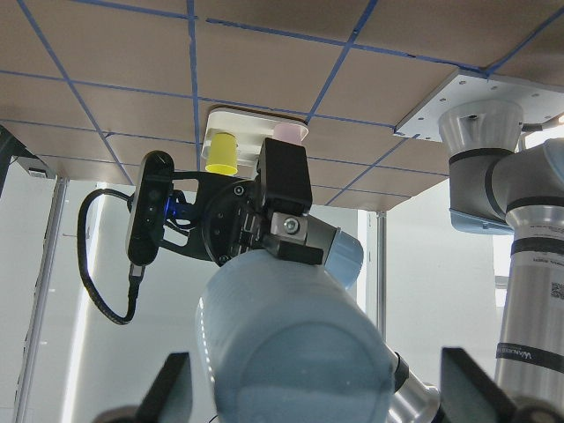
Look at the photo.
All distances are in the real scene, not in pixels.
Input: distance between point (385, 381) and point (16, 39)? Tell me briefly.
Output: The distance separating point (385, 381) and point (16, 39) is roughly 75 centimetres.
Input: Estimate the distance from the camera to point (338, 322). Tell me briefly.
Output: The depth at point (338, 322) is 14 centimetres.
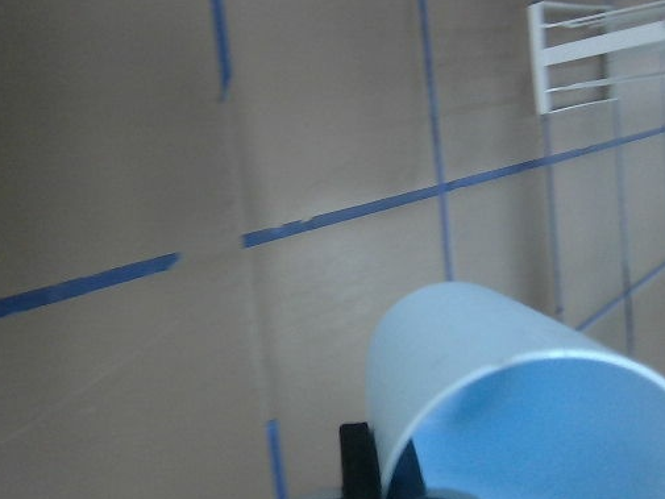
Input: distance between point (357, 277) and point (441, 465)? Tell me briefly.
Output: The distance separating point (357, 277) and point (441, 465) is roughly 33 centimetres.
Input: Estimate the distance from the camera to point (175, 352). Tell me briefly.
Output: The depth at point (175, 352) is 41 centimetres.
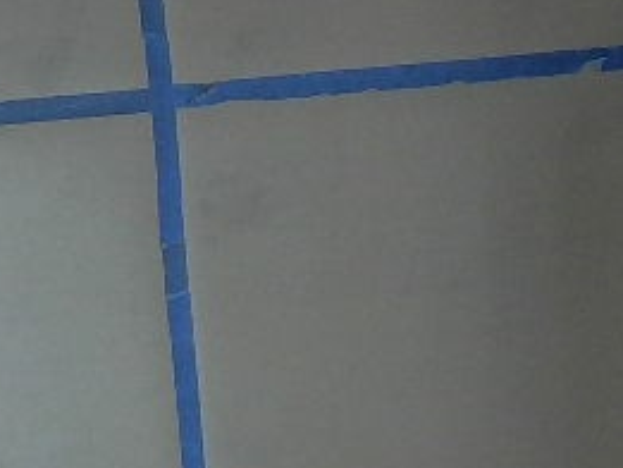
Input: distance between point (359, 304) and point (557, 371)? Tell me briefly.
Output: The distance separating point (359, 304) and point (557, 371) is roughly 9 centimetres.
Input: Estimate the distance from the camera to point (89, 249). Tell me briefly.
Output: The depth at point (89, 249) is 46 centimetres.
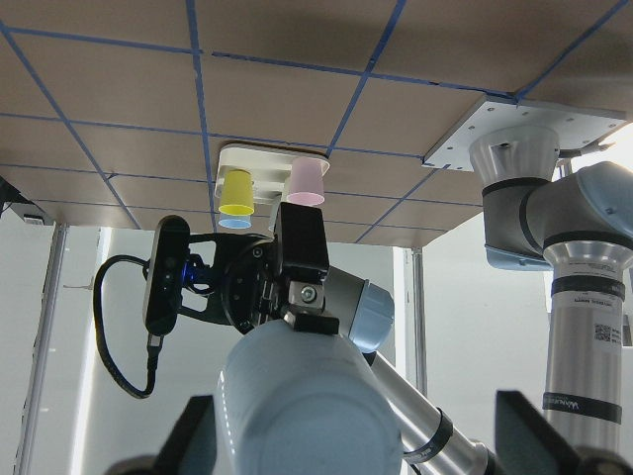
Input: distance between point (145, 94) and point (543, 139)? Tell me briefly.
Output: The distance separating point (145, 94) and point (543, 139) is roughly 65 centimetres.
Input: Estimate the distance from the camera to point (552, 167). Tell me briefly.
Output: The depth at point (552, 167) is 77 centimetres.
